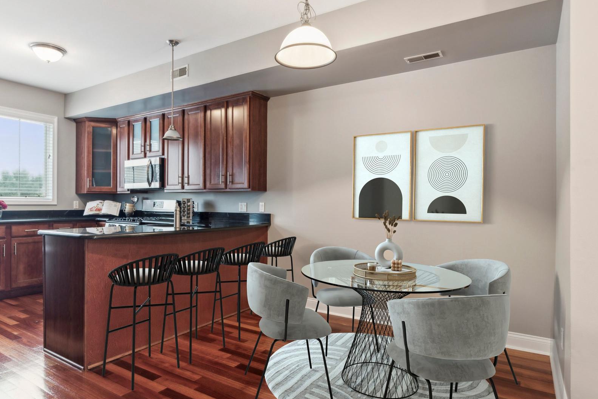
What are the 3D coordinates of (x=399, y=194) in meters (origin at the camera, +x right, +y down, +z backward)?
(0.98, -0.05, -3.73)

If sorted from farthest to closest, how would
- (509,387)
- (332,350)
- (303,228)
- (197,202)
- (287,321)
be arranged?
(197,202) → (303,228) → (332,350) → (509,387) → (287,321)

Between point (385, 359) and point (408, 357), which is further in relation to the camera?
point (385, 359)

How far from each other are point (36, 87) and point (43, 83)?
260 millimetres

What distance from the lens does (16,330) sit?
3344 millimetres

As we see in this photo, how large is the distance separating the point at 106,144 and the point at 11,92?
1361mm

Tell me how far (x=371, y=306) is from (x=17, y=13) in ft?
12.7

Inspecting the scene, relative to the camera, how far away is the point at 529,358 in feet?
10.0

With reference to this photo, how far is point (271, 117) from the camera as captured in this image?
453 cm

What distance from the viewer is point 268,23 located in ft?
11.2

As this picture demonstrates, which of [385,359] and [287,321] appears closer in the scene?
[287,321]

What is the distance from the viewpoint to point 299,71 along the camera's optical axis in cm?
357

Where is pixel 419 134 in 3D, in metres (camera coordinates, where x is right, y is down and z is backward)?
(1.13, -0.62, -3.61)

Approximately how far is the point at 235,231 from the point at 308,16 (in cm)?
222

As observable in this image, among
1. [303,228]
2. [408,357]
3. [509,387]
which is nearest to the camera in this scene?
[408,357]

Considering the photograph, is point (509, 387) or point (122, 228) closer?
point (509, 387)

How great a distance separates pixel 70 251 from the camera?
107 inches

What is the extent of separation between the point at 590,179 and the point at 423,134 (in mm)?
1720

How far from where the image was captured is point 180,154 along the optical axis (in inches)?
191

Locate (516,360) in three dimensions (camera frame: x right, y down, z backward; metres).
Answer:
(1.69, 1.26, -3.01)

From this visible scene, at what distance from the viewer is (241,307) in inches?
163

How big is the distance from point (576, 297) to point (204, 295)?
9.66ft

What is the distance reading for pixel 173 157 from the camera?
494 centimetres
